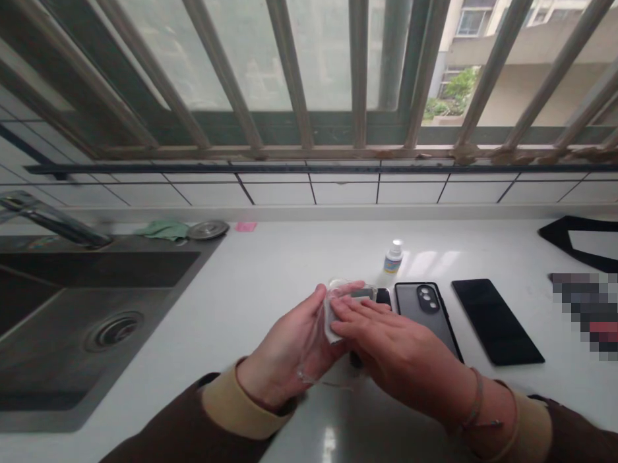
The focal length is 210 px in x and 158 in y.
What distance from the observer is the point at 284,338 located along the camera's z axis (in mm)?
226

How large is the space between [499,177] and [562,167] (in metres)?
0.122

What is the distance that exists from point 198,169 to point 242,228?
0.188 metres

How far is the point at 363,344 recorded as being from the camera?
0.630ft

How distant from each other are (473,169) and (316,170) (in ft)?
1.061

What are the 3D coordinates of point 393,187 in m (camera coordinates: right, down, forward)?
(0.193, -0.136, 0.453)

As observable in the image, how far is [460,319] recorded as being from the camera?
0.285 metres

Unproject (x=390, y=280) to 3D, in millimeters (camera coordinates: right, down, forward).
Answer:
(151, 121, 370)

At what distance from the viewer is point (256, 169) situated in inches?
18.51

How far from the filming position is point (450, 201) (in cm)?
45.1

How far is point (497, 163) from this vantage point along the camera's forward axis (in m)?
0.349

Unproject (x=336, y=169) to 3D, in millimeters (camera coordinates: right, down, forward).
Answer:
(58, -170, 436)

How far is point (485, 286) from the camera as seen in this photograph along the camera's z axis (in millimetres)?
316

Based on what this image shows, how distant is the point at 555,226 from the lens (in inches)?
15.20

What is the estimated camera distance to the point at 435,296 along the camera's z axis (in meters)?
0.325

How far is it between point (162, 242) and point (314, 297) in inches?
19.08

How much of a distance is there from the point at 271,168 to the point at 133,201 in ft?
1.183

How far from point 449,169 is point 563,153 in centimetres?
21.9
